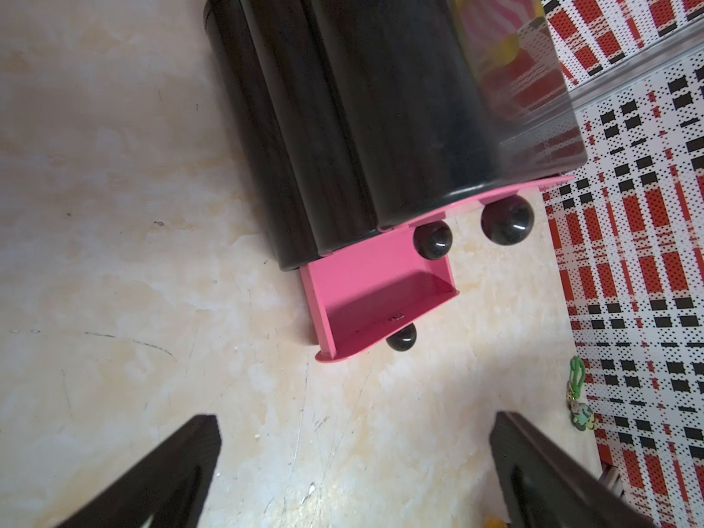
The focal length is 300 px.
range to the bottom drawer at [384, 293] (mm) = 287
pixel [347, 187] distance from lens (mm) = 153
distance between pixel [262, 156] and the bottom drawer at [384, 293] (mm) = 158
